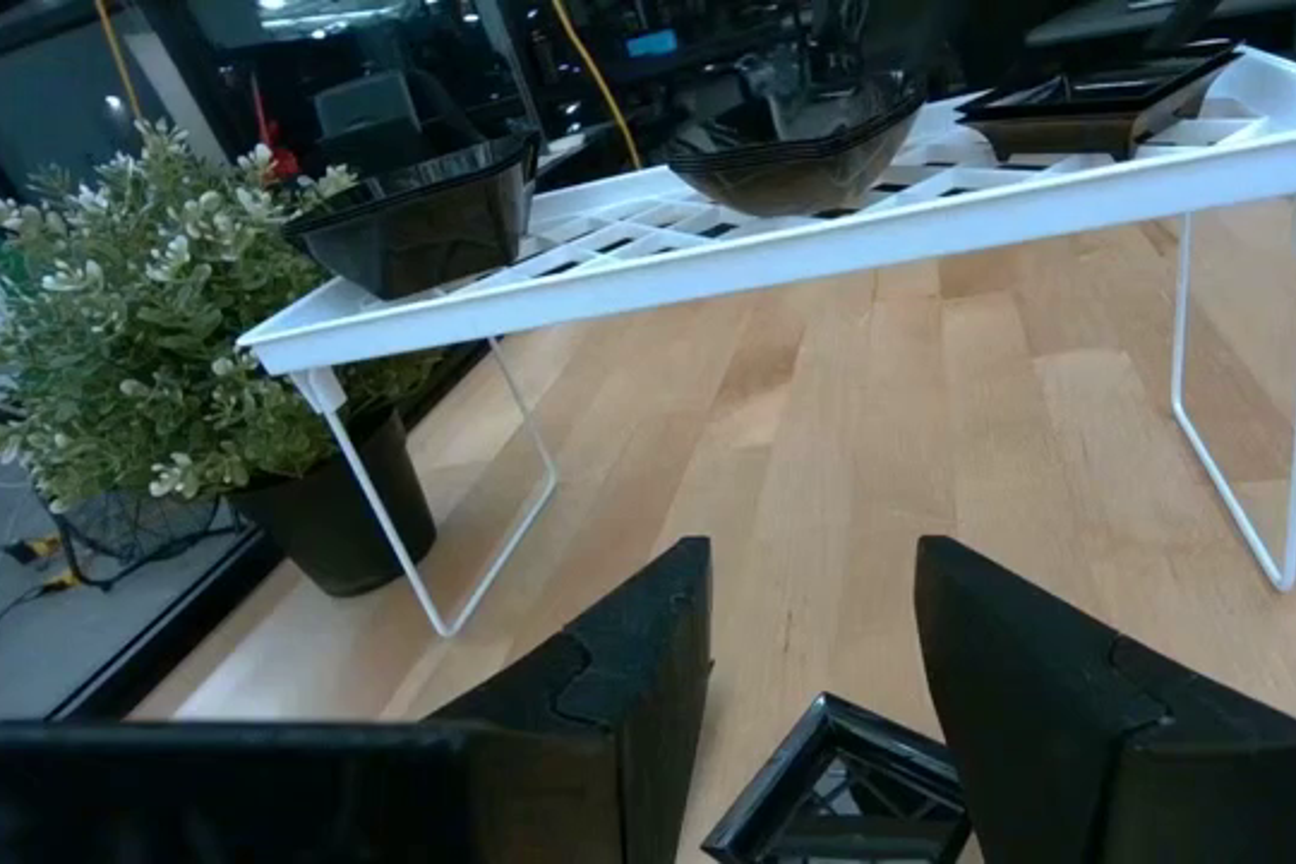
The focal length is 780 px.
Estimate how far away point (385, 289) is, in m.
0.29
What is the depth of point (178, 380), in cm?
29.6
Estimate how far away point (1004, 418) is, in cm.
39.3
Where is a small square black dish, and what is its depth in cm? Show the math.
Location: (423, 226)
Opposite edges: (316, 257), (532, 192)
Size in the image = √((532 − 316)² + (257 − 192)²) = 226 px
Actual size ≈ 8.0 cm
Depth = focal length × actual size / size in the image = 780 × 8.0 / 226 = 27.6 cm
